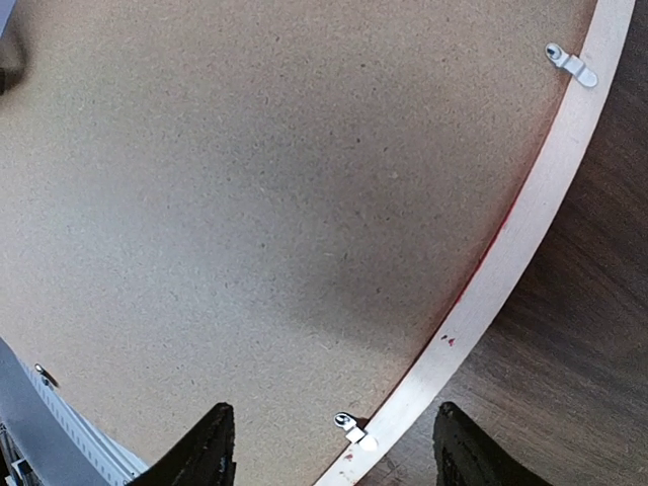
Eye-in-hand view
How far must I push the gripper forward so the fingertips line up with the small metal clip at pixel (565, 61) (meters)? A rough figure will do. about 0.07 m
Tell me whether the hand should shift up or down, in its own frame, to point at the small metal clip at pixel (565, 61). up
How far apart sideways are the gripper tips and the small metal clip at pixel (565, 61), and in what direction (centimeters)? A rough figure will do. right: 10 cm
